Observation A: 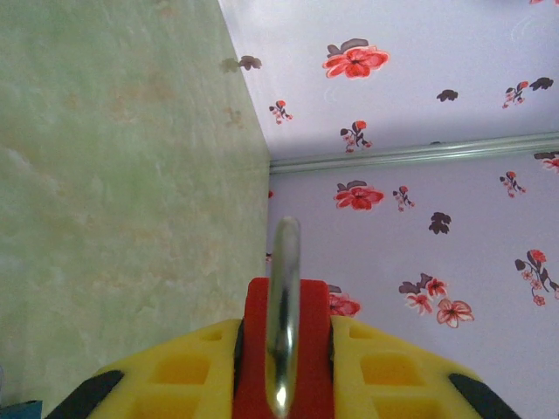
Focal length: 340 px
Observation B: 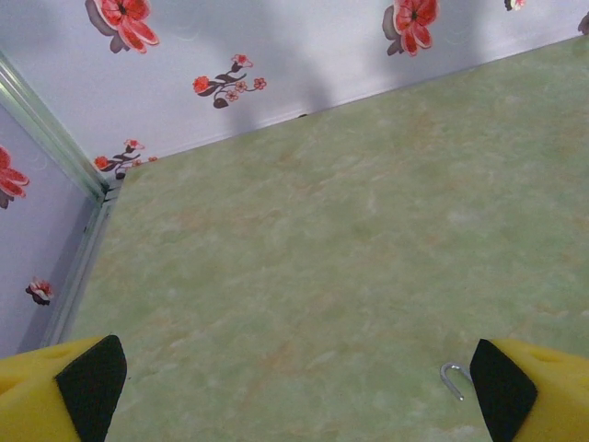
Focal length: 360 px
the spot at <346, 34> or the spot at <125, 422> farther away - The spot at <346, 34>
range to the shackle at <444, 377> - 29.7 cm
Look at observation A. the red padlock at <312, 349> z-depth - 7.8 cm
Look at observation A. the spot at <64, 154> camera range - 20.9 cm
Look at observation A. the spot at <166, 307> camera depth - 31.6 cm
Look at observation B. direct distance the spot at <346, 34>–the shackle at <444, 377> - 49.2 cm
